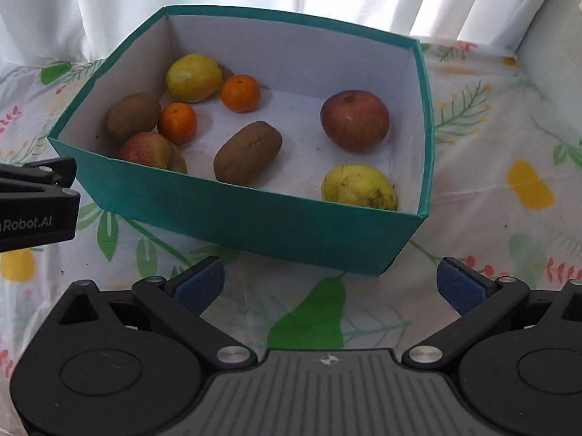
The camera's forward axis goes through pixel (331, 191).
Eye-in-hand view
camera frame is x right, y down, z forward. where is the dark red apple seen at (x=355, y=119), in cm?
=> (2.4, -5.8, 30.2)
